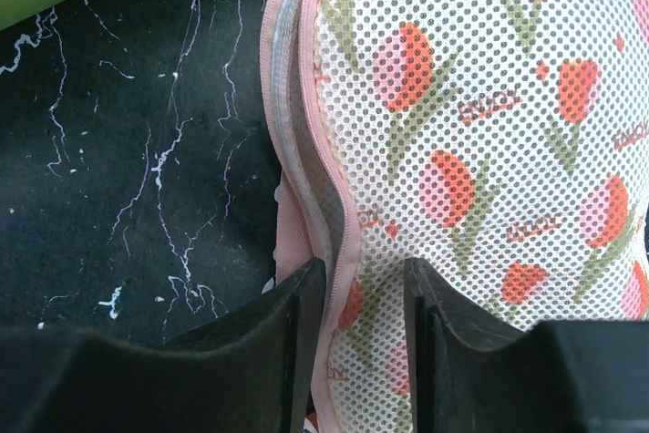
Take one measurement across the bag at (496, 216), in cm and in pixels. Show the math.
Physical size: about 16.0 cm
Edges: (278, 216), (645, 216)
Size in the image = 645 - 278 = 367 px
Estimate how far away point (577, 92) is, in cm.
14.5
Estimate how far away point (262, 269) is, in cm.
18.9
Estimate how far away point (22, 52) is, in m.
0.15
